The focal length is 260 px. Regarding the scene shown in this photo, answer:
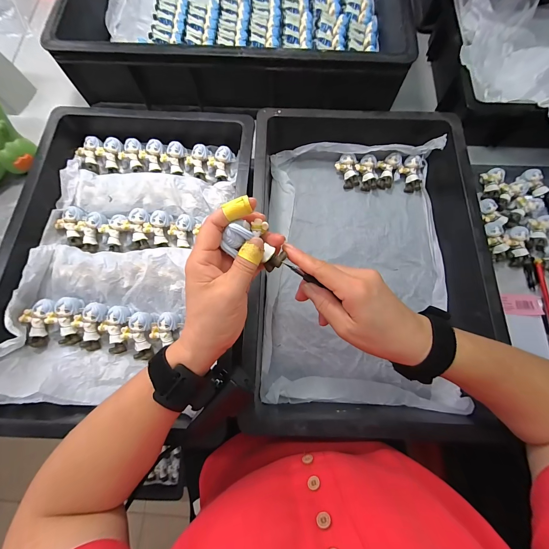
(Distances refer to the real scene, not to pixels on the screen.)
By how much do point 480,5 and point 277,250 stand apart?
58.9cm

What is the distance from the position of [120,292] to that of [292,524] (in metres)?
0.332

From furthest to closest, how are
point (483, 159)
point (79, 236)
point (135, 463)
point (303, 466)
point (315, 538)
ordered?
point (483, 159) > point (79, 236) > point (303, 466) > point (135, 463) > point (315, 538)

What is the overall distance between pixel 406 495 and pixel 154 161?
1.701 feet

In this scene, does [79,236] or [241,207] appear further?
[79,236]

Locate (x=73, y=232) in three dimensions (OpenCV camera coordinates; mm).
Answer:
(-303, -63, 395)

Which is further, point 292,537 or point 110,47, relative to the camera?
point 110,47

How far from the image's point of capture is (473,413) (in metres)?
0.304

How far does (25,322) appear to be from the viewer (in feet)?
1.171

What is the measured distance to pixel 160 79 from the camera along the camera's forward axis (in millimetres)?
451

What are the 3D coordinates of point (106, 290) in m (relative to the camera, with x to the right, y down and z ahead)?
(-0.235, 0.022, 0.367)

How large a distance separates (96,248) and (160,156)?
17.8 cm

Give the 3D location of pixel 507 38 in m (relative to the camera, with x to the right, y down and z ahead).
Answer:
(0.421, -0.426, 0.472)

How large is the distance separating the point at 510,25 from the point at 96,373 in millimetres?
886

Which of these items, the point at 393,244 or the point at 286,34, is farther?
the point at 286,34

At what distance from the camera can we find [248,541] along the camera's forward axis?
20.3 centimetres

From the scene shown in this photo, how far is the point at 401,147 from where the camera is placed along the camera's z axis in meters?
0.438

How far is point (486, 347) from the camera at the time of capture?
0.767ft

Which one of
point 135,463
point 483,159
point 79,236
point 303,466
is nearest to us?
point 135,463

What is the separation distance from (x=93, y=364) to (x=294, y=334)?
0.904 ft

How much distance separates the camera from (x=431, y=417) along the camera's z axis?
0.325m

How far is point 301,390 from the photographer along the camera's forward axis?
1.126 ft

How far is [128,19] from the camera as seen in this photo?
0.542 m
